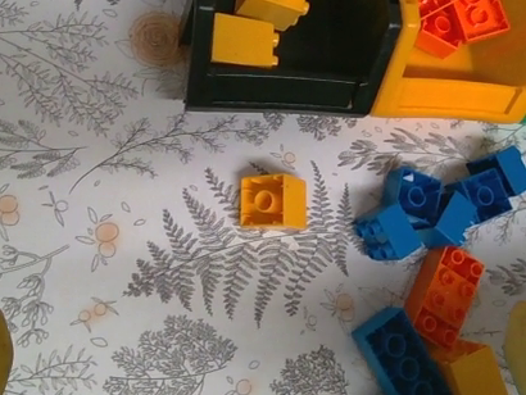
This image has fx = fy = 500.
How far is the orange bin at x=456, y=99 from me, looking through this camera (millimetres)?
Approximately 334 mm
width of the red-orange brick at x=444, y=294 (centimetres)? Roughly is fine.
Approximately 4 cm
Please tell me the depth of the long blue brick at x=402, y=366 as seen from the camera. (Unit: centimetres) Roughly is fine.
Approximately 31 cm
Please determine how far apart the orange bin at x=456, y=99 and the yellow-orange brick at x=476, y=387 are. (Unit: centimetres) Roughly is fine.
Approximately 18 cm
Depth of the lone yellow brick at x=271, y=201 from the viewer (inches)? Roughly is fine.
Approximately 12 in
